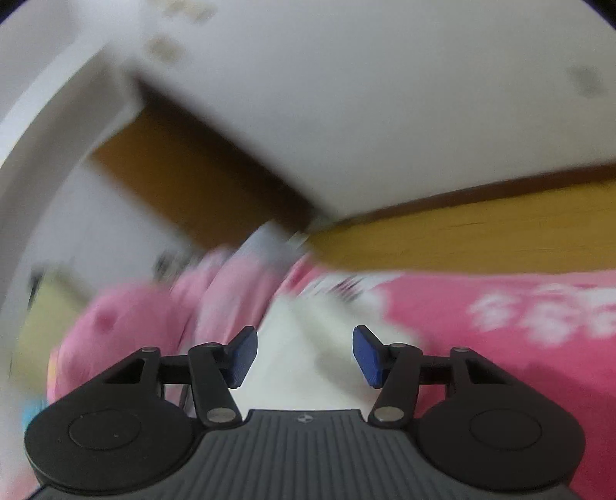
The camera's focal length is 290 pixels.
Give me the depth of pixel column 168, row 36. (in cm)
101.2 cm
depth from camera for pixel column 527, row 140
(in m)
0.603 m
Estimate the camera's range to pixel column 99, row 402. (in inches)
2.0 in
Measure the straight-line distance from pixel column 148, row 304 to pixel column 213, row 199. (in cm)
189.9 cm
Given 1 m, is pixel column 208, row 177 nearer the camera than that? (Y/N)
N
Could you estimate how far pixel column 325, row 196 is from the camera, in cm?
181.2 cm
